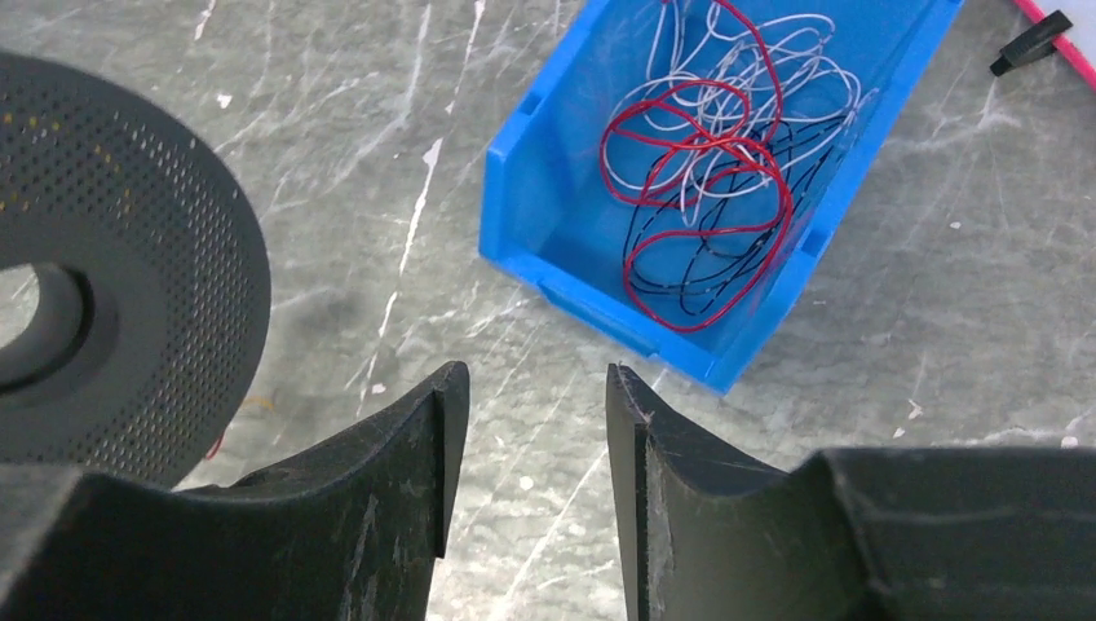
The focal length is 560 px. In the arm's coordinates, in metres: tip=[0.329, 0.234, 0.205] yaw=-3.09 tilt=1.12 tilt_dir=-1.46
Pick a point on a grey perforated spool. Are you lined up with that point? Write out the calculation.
Grey perforated spool: at (127, 216)
Going straight down, the gripper lands at: (593, 416)
Error right in the picture ~ -0.169 m
Error up in the picture ~ 0.069 m
Picture right, in the arm's axes = (cos(yaw), sin(yaw)) = (cos(-3.09), sin(-3.09)) = (-0.999, -0.052)
Picture up, in the arm's axes = (-sin(yaw), cos(yaw)) = (0.052, -0.999)
Move = error right * picture right + error up * picture up = -0.169 * (-0.999, -0.052) + 0.069 * (0.052, -0.999) = (0.172, -0.060) m
New position = tip + move = (0.329, 0.234) + (0.172, -0.060) = (0.501, 0.174) m
Distance to move = sqrt(0.172**2 + (-0.060)**2) = 0.182 m
Lined up (within 0.02 m)? 0.182 >= 0.02, so no
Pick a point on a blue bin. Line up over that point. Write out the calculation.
Blue bin: at (553, 225)
Going straight down, the gripper lands at: (593, 416)
Error right in the picture ~ -0.023 m
Error up in the picture ~ 0.118 m
Picture right, in the arm's axes = (cos(yaw), sin(yaw)) = (cos(-3.09), sin(-3.09)) = (-0.999, -0.052)
Picture up, in the arm's axes = (-sin(yaw), cos(yaw)) = (0.052, -0.999)
Move = error right * picture right + error up * picture up = -0.023 * (-0.999, -0.052) + 0.118 * (0.052, -0.999) = (0.029, -0.117) m
New position = tip + move = (0.329, 0.234) + (0.029, -0.117) = (0.358, 0.117) m
Distance to move = sqrt(0.029**2 + (-0.117)**2) = 0.121 m
Already lined up (within 0.02 m)? 0.121 >= 0.02, so no
